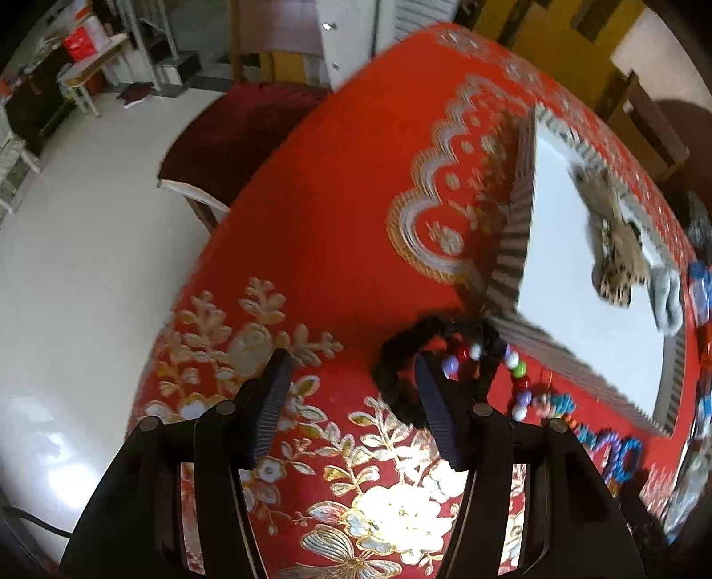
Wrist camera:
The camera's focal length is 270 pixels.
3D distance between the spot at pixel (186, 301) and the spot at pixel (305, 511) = 12.8 centimeters.
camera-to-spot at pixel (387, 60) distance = 20.8 centimeters.
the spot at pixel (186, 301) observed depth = 12.8 centimeters.
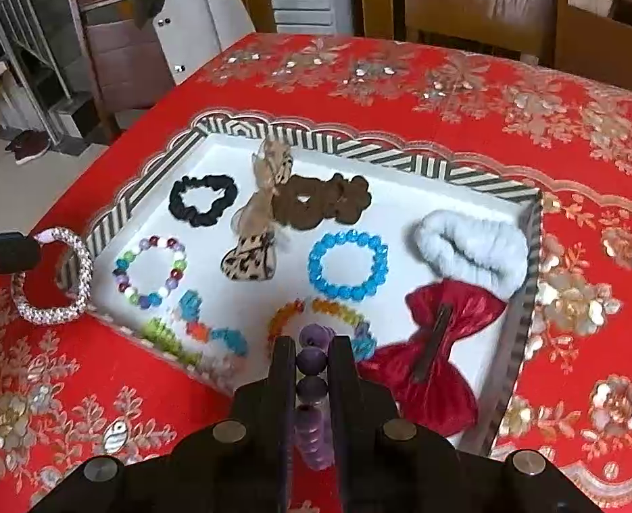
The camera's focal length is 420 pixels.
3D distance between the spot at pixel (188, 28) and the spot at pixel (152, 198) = 64.9 centimeters.
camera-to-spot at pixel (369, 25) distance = 100.0 centimeters.
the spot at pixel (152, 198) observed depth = 36.7 centimeters.
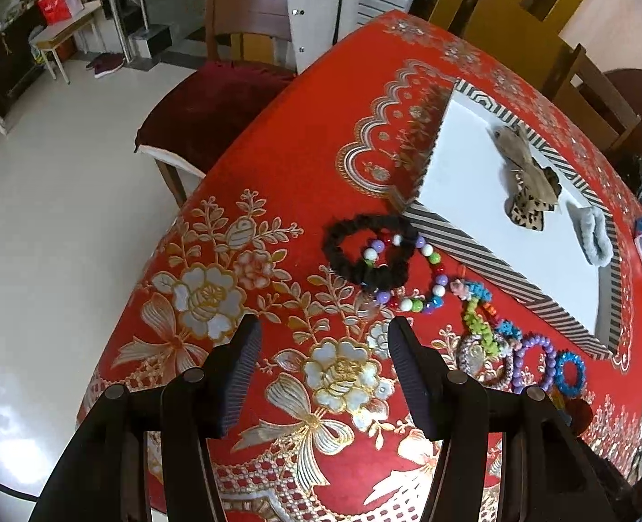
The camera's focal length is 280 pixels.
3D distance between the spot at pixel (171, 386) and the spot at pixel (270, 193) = 16.7 centimeters.
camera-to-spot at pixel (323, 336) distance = 18.3 centimeters.
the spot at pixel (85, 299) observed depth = 79.6 centimeters.
